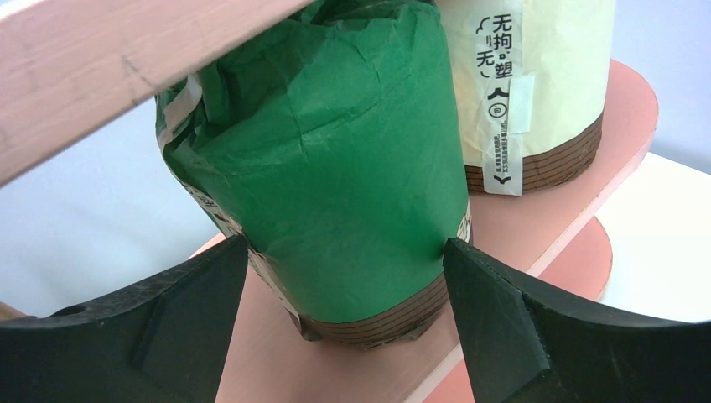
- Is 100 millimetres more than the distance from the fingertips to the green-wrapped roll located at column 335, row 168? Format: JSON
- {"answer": true}
